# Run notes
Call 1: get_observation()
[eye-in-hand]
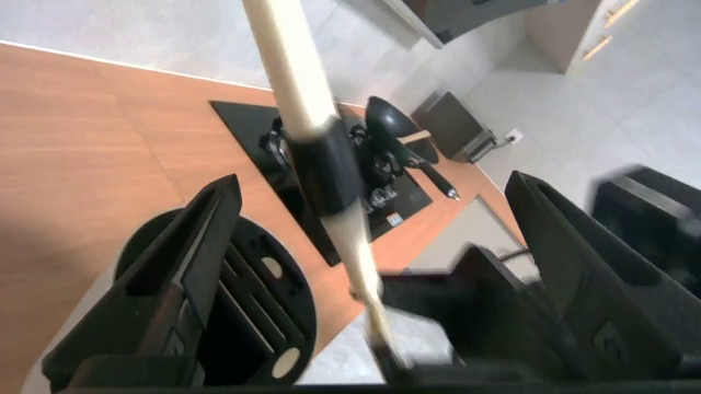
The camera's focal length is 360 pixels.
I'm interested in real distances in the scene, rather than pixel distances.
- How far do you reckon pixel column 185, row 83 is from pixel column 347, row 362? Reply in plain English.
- That's roughly 124 centimetres.
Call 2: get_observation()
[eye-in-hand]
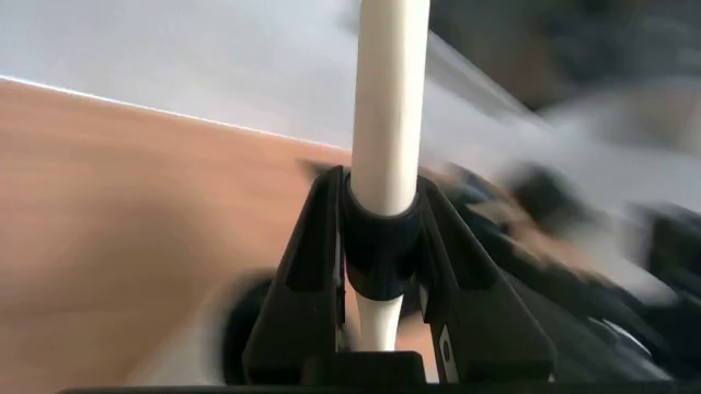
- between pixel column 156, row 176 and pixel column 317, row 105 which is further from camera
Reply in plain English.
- Pixel column 317, row 105 is farther.
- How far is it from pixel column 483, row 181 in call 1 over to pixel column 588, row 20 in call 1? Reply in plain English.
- About 78 centimetres apart.
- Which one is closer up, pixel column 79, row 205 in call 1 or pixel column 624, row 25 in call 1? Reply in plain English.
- Pixel column 79, row 205 in call 1.
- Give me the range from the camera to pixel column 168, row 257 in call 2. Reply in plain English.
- Maybe 48 centimetres.
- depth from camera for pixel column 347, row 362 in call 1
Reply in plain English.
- Close to 146 centimetres.
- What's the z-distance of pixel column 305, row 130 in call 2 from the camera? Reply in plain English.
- Approximately 91 centimetres.
